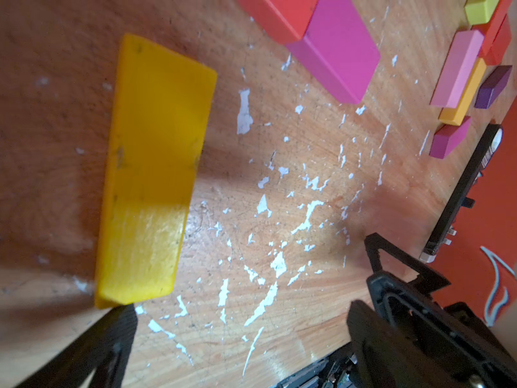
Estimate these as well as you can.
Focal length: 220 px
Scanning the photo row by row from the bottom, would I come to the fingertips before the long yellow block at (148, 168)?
Yes.
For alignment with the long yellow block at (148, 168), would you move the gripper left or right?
I'd say left.
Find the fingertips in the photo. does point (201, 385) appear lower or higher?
In the photo, point (201, 385) appears lower than the fingertips.
